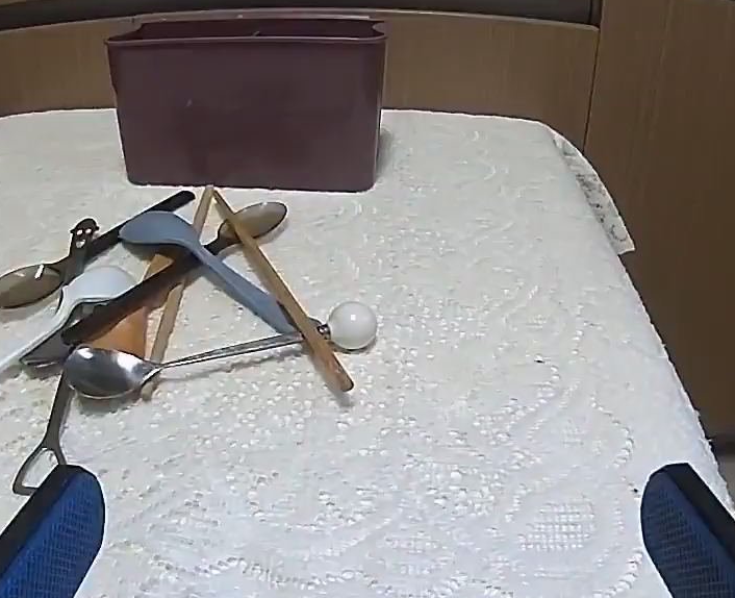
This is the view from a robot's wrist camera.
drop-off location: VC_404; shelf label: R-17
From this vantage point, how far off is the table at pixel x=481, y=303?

0.319 meters

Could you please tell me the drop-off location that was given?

The drop-off location is VC_404.

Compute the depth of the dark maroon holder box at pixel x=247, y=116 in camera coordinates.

0.397 meters

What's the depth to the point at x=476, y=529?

0.206 meters

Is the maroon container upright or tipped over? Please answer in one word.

Upright

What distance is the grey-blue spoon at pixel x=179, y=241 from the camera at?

0.331 meters

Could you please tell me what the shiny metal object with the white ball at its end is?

It is a metal spoon with a white ball on the end of its handle.

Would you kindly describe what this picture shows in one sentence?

A pile of assorted spoons and other utensils lies on a table with a white patterned cloth, in front of a maroon container, with two blue gripper fingers at the lower edges.

